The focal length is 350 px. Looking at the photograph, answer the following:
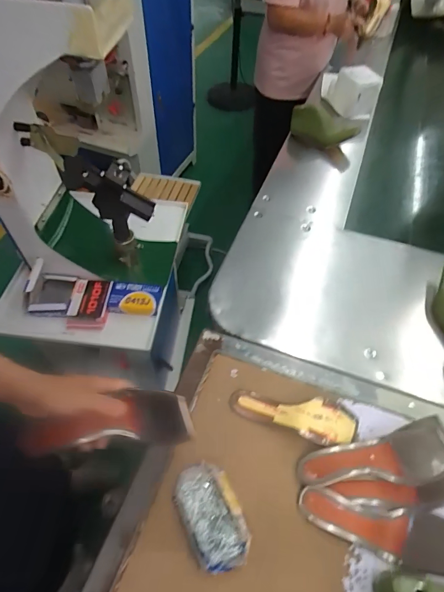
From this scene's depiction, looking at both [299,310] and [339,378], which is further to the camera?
[299,310]

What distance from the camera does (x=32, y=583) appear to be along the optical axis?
0.766 m

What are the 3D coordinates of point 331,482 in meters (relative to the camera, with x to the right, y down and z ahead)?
(0.162, 0.277, 0.526)

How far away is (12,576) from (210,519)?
0.586 metres

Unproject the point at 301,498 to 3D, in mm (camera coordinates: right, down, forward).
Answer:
(119, 302, 527)

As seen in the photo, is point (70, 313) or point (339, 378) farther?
point (70, 313)

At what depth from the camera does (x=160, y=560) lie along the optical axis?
56.8cm

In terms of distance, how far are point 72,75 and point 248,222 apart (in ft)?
1.670

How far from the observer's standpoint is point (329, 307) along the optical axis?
2.542 ft

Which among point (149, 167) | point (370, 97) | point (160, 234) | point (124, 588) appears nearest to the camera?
point (124, 588)

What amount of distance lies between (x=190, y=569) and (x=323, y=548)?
21.1 centimetres

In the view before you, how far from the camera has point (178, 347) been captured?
4.891 ft

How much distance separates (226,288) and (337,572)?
524 millimetres

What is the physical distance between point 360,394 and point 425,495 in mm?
171

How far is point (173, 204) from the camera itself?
41.65 inches

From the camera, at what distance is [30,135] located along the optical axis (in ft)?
2.135

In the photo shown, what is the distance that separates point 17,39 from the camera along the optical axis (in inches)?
18.83

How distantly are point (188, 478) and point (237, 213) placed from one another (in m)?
1.453

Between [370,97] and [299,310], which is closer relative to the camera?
[299,310]

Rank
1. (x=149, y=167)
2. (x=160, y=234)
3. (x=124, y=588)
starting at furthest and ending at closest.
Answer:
(x=149, y=167), (x=160, y=234), (x=124, y=588)

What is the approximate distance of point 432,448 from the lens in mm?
503

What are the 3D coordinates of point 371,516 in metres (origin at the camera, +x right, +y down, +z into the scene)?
(0.216, 0.319, 0.513)

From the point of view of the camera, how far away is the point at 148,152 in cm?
156.3
